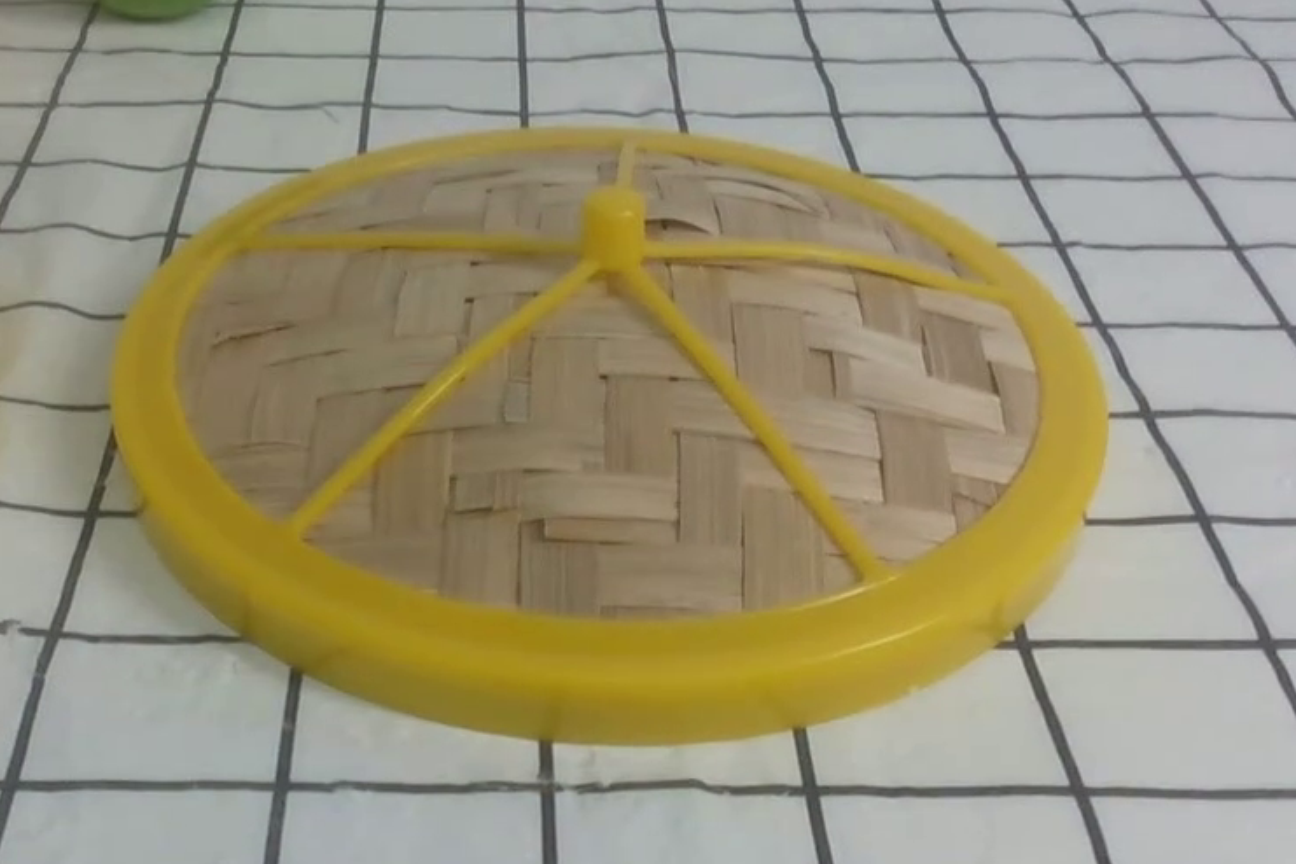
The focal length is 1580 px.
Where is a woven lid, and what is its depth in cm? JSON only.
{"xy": [585, 497], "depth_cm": 30.6}
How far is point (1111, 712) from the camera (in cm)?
30.2
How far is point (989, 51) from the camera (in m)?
0.524
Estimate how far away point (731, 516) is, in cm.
30.4
